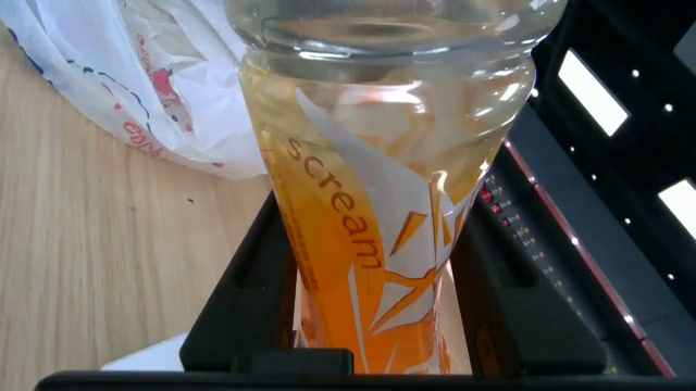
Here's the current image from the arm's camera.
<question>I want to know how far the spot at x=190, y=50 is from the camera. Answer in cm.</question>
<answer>41.4 cm.</answer>
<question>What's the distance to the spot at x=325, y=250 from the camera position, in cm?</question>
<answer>8.3 cm.</answer>
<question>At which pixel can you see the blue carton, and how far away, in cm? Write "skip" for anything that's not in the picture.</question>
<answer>skip</answer>
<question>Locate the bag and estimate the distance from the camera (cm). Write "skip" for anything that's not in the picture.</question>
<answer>x=120, y=75, 21.2 cm</answer>
